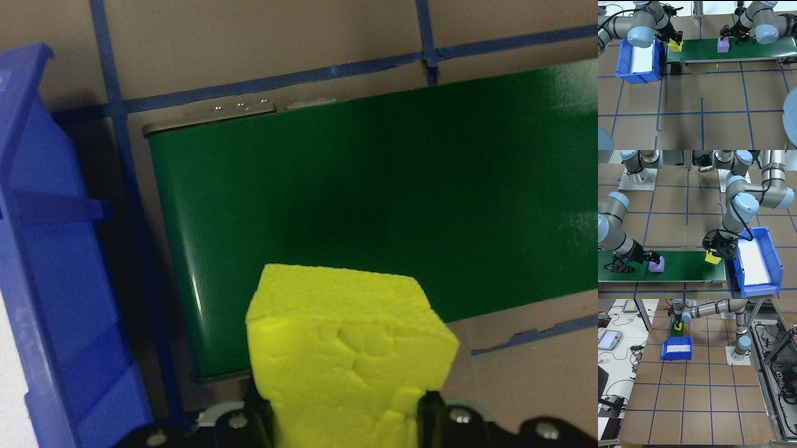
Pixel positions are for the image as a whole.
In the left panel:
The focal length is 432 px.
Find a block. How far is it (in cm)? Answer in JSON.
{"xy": [346, 346], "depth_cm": 13.3}
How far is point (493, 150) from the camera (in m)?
0.28
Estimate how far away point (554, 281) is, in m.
0.28
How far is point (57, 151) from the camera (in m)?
0.27
